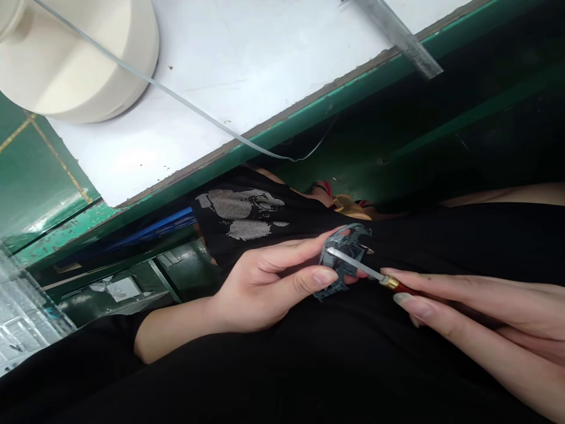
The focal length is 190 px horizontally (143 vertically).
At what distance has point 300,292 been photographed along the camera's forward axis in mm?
151

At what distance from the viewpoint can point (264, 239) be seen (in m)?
0.353

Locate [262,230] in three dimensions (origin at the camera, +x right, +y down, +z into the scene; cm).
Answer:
(-3.9, 4.6, 35.1)

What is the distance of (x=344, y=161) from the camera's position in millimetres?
879

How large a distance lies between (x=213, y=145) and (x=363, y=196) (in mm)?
838

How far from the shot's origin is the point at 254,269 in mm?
163

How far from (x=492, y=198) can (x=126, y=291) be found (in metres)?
1.953

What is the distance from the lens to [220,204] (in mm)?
379

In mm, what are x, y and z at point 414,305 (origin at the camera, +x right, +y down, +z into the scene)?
(96, 91, 141)

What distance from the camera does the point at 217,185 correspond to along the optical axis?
395mm

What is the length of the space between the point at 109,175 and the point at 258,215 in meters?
0.240

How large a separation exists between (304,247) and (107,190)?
281 mm

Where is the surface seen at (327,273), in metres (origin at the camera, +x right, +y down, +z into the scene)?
(0.035, 0.064, 0.146)

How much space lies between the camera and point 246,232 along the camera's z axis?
354 mm

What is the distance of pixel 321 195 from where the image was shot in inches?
27.59

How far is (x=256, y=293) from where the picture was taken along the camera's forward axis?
152mm
